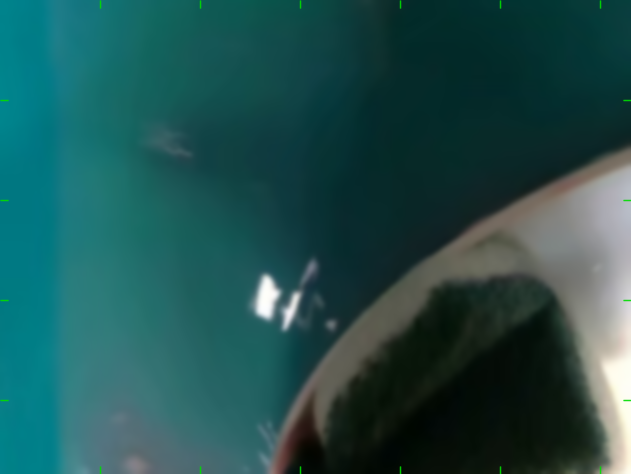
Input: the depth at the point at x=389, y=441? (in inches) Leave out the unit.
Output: 3.0
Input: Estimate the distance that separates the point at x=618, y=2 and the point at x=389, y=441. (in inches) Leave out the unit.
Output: 2.6
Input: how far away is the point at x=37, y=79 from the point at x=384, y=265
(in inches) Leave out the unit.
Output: 2.5
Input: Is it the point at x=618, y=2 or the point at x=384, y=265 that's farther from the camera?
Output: point at x=384, y=265
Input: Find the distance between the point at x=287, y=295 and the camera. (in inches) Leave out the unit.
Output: 3.9
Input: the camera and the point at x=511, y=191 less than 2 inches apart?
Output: Nope
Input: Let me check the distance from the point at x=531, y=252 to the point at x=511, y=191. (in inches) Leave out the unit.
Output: 0.4
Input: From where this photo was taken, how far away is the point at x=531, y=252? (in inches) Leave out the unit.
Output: 3.4
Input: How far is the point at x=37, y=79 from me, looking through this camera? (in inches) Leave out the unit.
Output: 3.5
